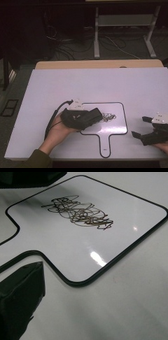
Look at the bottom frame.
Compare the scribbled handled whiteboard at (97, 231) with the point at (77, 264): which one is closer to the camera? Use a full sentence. Between the scribbled handled whiteboard at (97, 231) and the point at (77, 264), the lens is nearest to the point at (77, 264).
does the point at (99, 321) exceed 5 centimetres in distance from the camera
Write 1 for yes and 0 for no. 1
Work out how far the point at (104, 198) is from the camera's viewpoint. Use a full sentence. In this image, the depth of the point at (104, 198) is roughly 23.2 centimetres.
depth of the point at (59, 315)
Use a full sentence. The point at (59, 315) has a depth from the camera of 13.3 centimetres.
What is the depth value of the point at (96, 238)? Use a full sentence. The point at (96, 238) is at a depth of 18.0 centimetres.
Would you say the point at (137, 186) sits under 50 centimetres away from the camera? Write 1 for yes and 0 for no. 1
